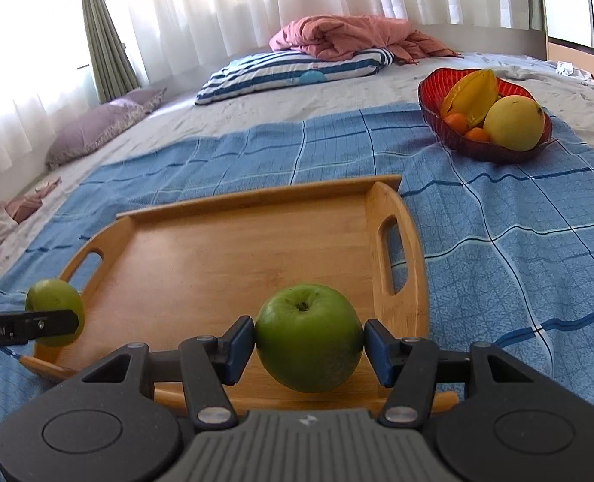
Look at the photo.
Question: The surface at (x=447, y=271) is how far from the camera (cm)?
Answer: 23.0 centimeters

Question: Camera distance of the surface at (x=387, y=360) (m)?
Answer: 0.091 meters

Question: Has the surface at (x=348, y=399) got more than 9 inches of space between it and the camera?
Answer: no

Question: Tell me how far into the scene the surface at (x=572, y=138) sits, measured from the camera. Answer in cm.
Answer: 35.3 centimeters

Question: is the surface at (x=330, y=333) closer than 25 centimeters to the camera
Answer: yes

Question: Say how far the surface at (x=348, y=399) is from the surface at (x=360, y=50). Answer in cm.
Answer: 106.7 centimeters

